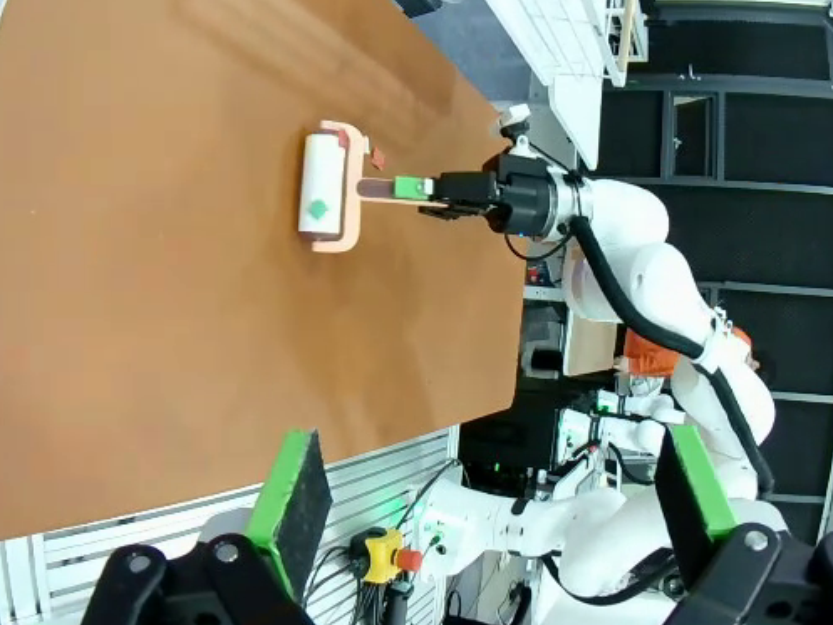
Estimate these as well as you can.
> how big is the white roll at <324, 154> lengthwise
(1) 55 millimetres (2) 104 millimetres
2
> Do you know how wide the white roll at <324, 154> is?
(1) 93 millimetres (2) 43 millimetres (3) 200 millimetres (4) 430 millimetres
2
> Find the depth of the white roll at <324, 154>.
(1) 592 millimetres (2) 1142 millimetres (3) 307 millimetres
1
